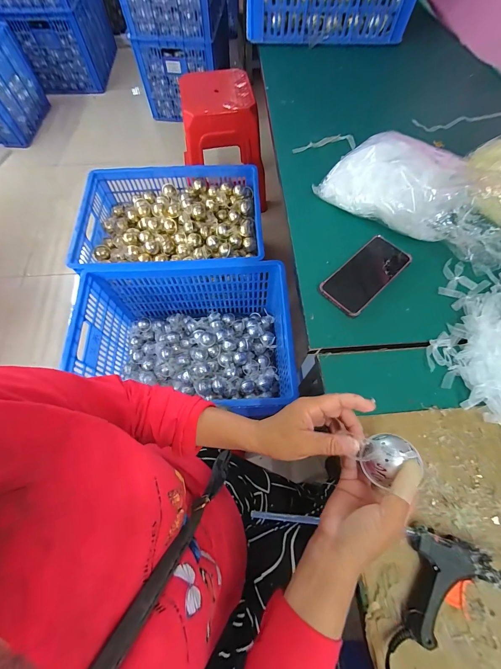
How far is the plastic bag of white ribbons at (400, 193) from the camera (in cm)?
51.7
